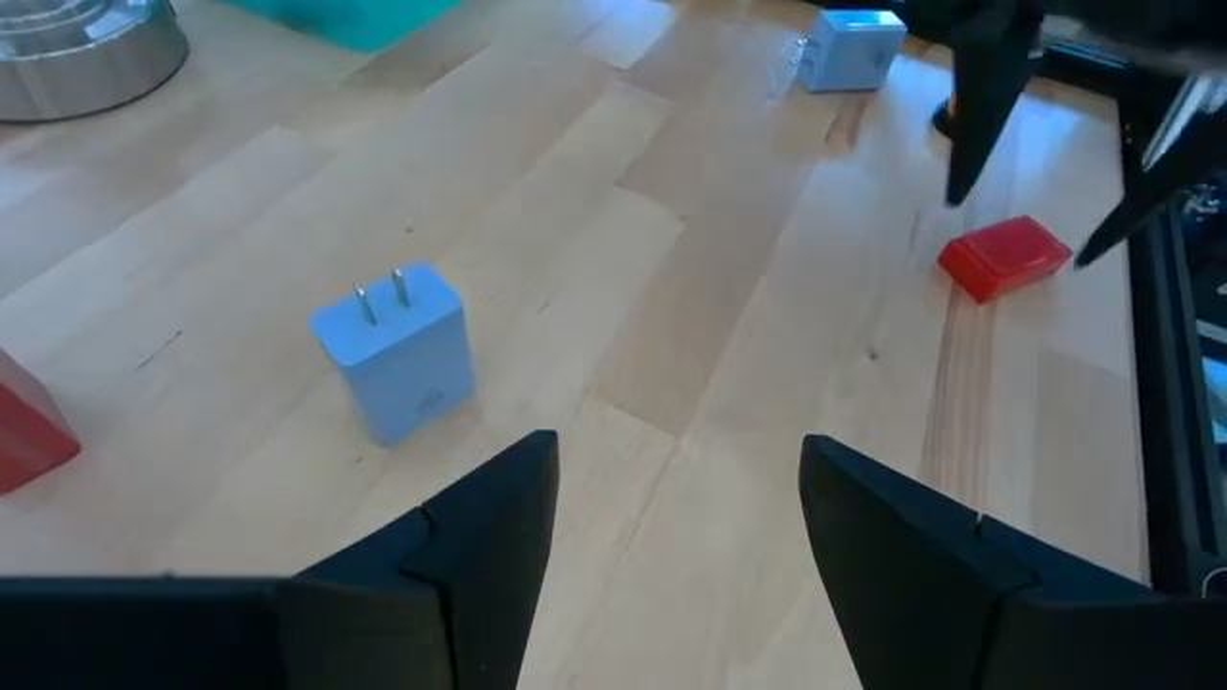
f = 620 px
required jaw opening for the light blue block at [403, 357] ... 43mm.
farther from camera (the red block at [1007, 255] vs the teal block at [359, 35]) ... The teal block.
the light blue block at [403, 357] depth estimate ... 211mm.
